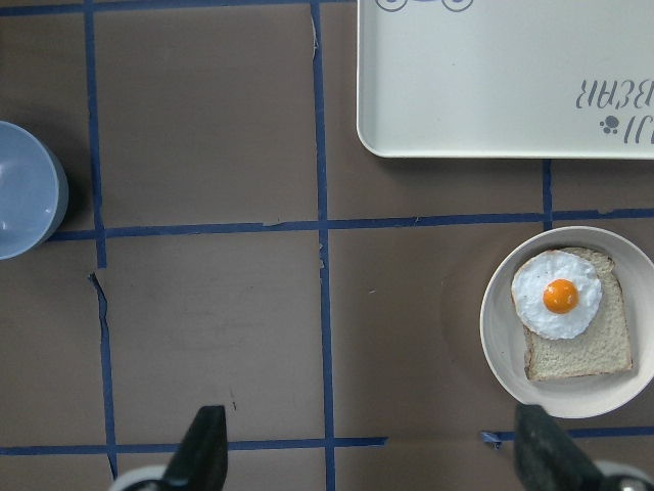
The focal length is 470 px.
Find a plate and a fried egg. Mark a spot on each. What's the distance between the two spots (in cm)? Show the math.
Plate: at (589, 396), depth ~ 50.3 cm
Fried egg: at (555, 286), depth ~ 47.9 cm
Offset in the image plane ~ 12.8 cm
Depth offset = 50.3 - 47.9 = 2.4 cm
Total distance = sqrt(offset in the image plane**2 + depth offset**2) = sqrt(12.8**2 + 2.4**2) = 13.0 cm
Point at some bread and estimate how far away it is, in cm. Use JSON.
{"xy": [600, 350], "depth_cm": 49.5}
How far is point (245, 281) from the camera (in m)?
0.51
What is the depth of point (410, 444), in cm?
51.9
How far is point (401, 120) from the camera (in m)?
0.50
